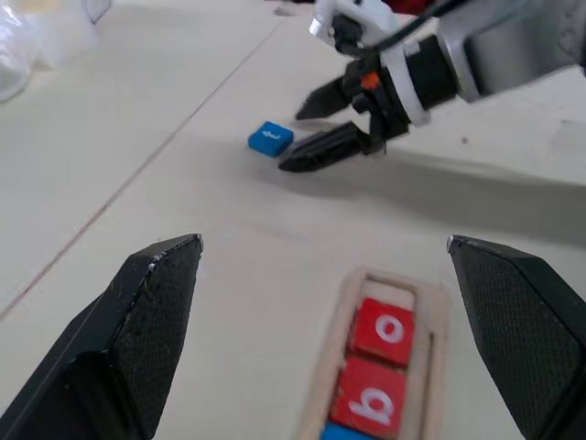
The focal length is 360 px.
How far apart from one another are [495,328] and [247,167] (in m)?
0.243

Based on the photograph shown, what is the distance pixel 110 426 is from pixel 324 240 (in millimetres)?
193

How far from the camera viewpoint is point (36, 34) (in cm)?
38.6

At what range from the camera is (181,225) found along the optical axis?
25.6cm

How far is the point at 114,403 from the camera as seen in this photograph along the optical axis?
0.061 metres

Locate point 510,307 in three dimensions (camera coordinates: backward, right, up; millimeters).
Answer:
(-74, 45, -18)

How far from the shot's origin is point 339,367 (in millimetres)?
185

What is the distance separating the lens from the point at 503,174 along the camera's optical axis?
0.956 feet

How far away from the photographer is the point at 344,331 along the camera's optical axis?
199 millimetres

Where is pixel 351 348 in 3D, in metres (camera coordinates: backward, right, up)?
(-0.188, 0.031, -0.067)

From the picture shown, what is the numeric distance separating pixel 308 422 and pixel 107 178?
0.772ft

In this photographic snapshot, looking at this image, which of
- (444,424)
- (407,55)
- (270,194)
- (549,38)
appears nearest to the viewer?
(444,424)

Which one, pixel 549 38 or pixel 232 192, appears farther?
pixel 232 192

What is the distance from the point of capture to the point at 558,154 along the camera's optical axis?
1.021 feet

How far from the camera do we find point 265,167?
0.975ft

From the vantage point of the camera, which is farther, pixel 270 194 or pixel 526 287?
pixel 270 194

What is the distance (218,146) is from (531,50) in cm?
23.3

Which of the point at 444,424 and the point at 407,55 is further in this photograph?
the point at 407,55

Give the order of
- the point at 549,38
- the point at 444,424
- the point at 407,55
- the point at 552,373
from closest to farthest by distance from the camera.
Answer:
the point at 552,373, the point at 444,424, the point at 549,38, the point at 407,55

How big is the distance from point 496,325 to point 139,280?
7.6cm

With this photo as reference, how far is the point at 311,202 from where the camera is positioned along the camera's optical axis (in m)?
0.269

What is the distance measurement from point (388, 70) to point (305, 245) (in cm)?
13.0

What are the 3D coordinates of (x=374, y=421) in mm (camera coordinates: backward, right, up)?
(-163, 37, -91)
